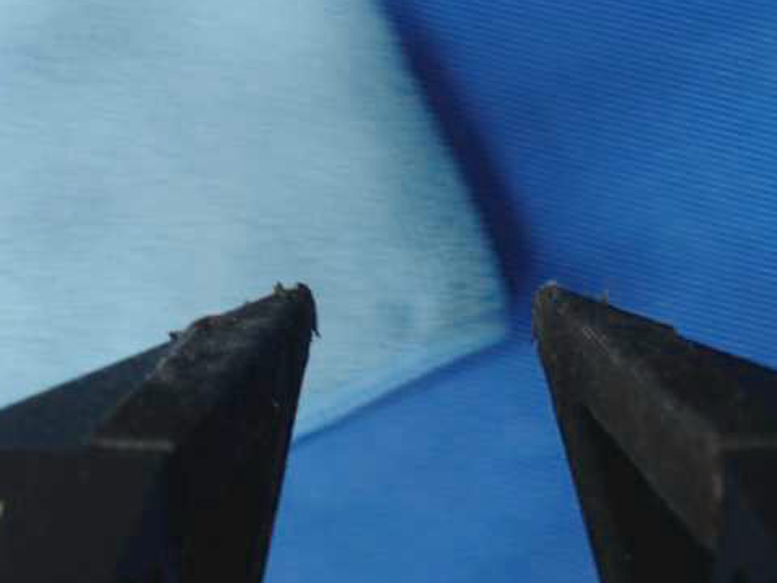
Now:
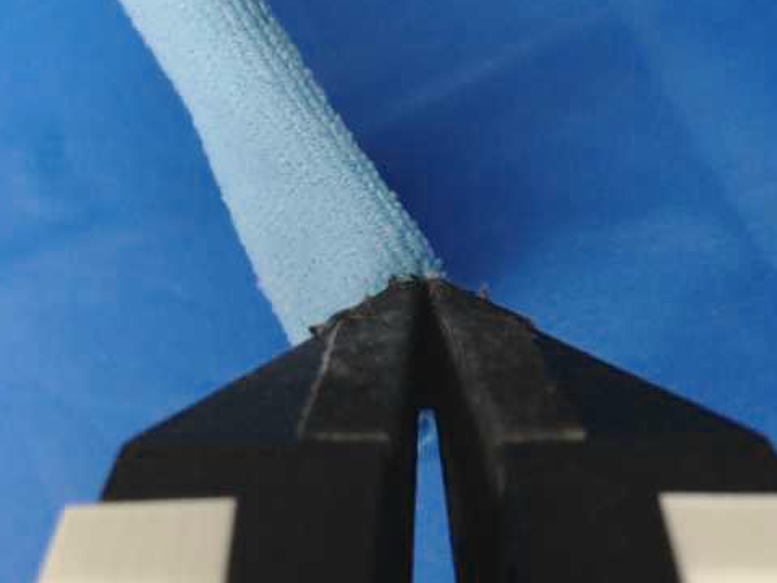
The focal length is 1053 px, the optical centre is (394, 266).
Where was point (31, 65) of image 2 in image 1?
out of view
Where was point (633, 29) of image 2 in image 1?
out of view
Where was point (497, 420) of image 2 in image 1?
on the gripper
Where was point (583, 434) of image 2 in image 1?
on the gripper
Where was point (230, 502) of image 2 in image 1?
on the gripper
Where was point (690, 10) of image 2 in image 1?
out of view
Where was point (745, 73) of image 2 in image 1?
out of view
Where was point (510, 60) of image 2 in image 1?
out of view
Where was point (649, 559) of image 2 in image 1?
on the gripper
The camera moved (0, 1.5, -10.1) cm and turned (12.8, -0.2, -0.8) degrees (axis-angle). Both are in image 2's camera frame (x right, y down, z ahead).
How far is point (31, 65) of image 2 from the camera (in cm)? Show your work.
In image 1: out of view, so can't triangulate
Depth by eye ≈ 36.1 cm
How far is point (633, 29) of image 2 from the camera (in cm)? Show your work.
In image 1: out of view, so can't triangulate
Depth by eye ≈ 34.8 cm
